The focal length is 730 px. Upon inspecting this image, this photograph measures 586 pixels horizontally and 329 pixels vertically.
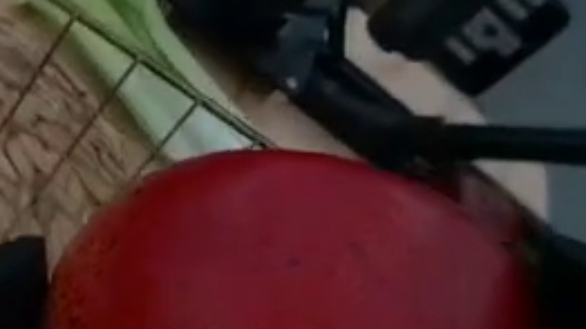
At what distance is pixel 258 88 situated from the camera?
1.765 ft

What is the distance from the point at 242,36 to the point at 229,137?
0.112 m

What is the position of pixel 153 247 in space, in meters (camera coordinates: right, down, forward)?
(-0.020, 0.012, 0.102)

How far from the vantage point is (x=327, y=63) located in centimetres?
57.7

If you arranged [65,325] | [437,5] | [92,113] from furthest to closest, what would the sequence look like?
[92,113]
[437,5]
[65,325]

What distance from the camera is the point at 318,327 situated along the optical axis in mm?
97

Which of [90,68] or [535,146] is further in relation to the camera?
[535,146]

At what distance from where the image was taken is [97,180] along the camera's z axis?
39.2 centimetres

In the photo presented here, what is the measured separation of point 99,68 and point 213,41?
0.381ft

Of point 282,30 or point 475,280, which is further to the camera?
point 282,30

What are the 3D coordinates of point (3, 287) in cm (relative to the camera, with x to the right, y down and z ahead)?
(-3.5, 1.5, 8.6)

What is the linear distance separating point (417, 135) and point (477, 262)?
457mm

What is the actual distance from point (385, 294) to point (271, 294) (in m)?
0.016

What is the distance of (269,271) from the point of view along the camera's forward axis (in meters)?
0.100

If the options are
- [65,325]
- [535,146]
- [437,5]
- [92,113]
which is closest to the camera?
[65,325]

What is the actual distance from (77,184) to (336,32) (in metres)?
0.281

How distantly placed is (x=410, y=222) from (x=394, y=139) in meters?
0.460

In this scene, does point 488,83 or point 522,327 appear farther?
point 488,83

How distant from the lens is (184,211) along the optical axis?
10.5cm

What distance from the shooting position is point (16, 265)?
9.1cm

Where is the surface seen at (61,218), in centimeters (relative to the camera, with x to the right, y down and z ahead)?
(-12.0, 2.8, 36.7)

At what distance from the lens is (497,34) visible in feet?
1.066

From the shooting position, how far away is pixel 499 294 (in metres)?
0.108
